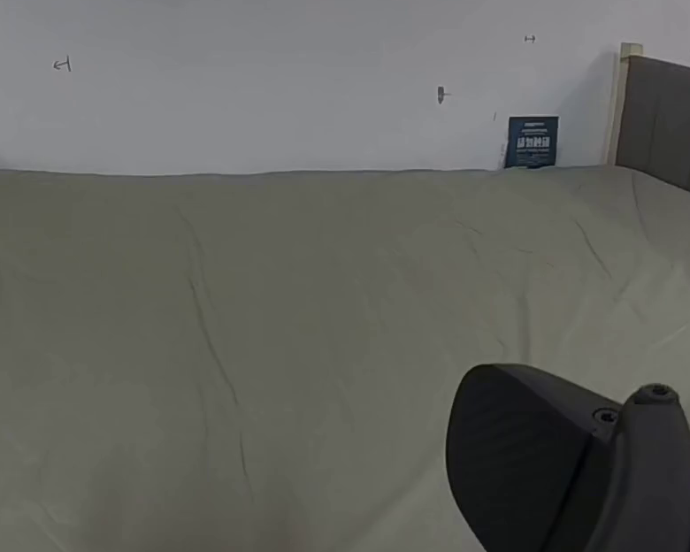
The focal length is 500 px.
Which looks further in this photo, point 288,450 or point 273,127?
point 273,127

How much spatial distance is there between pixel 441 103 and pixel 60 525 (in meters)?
1.226

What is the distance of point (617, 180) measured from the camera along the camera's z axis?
1.211 m

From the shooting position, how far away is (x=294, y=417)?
52.0 centimetres

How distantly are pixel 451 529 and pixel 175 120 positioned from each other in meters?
1.059

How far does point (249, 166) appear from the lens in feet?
4.034

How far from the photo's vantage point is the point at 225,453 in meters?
0.466

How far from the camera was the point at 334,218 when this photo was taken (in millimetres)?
957

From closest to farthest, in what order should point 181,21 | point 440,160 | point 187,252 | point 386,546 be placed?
point 386,546
point 187,252
point 181,21
point 440,160

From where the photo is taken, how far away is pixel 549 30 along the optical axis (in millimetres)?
1244

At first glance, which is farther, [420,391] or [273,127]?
[273,127]

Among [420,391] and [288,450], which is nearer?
[288,450]

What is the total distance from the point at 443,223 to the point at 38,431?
30.04 inches

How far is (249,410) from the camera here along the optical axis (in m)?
0.518

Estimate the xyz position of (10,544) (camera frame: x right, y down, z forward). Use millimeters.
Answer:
(-241, 244, 322)

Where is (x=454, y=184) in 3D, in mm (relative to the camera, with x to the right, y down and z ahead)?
(257, -198, 1157)

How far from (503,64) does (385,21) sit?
1.188ft

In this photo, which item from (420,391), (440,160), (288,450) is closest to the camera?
(288,450)

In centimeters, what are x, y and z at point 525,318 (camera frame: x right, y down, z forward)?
(25.7, 6.9, 70.7)

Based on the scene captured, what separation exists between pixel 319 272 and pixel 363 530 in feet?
1.401

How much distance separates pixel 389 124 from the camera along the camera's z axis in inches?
49.68

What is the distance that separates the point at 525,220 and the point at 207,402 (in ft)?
2.392

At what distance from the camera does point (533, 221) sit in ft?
3.248
